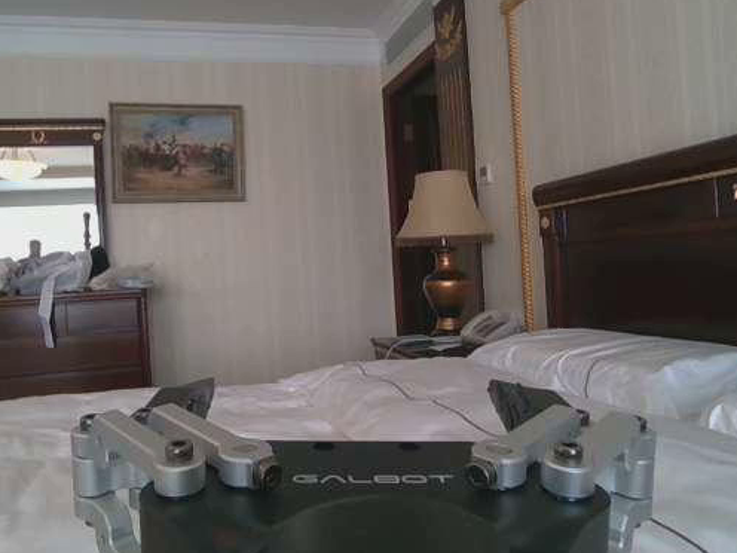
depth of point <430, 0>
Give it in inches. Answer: Roughly 124.7 inches
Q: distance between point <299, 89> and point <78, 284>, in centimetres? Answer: Roughly 187.1 centimetres
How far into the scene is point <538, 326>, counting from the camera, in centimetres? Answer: Roughly 241.7 centimetres
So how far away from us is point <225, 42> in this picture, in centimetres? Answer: Roughly 365.1 centimetres
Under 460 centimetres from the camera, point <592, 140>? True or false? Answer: True
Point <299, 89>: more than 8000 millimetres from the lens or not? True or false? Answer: False
